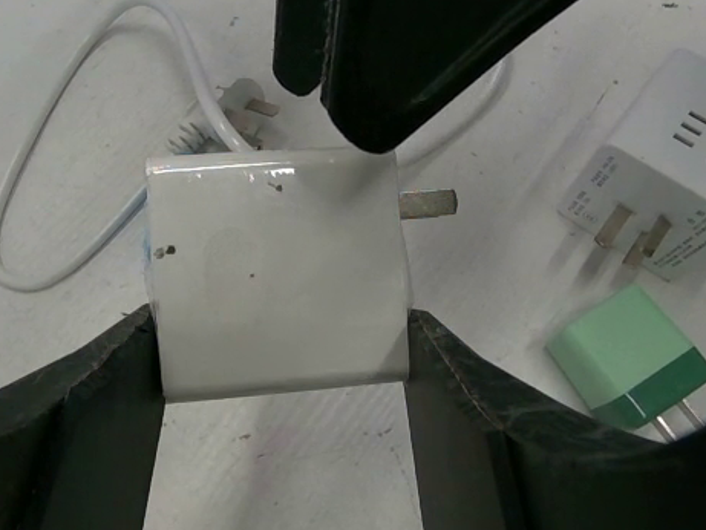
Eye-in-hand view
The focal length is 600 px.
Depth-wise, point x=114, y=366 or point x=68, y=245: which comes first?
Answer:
point x=114, y=366
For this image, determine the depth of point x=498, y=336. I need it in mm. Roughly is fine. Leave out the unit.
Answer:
263
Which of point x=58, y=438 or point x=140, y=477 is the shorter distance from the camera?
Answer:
point x=58, y=438
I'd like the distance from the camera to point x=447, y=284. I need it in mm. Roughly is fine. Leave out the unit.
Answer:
271
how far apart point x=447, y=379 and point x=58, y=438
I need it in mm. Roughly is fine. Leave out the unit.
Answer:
63
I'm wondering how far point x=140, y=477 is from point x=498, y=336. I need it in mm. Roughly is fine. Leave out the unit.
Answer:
178
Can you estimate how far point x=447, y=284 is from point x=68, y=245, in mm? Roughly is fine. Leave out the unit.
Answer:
176
